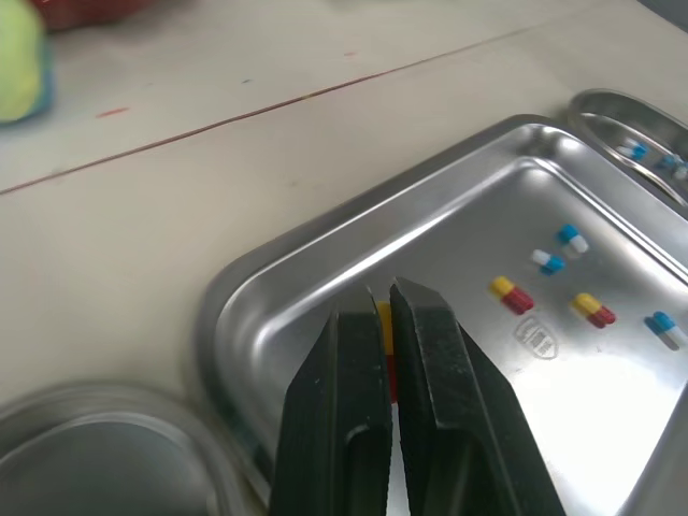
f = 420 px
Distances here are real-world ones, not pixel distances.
[INFO] the point at (x=183, y=360) / the point at (x=511, y=76) distance: 13.8 inches.
[INFO] camera distance the point at (x=511, y=76) minus the point at (x=403, y=417): 11.6 inches.
[INFO] camera depth of the point at (x=482, y=323): 8.5 inches.
